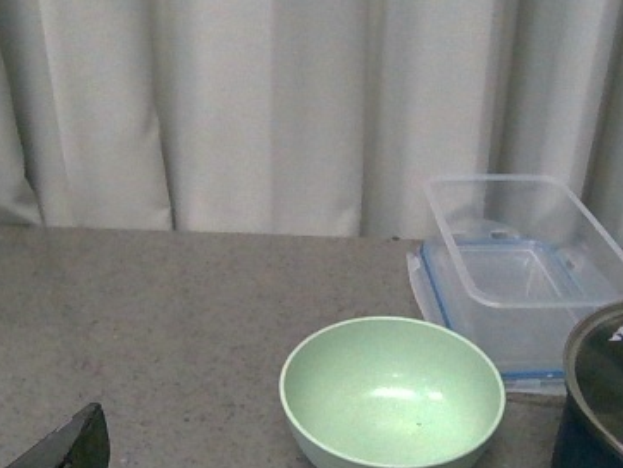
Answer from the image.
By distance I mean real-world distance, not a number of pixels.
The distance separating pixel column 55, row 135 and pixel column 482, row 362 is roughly 47.6 cm.
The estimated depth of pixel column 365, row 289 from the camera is 61.5 cm.
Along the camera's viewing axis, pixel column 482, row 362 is 43.3 cm out.
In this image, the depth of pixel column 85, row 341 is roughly 55.1 cm.
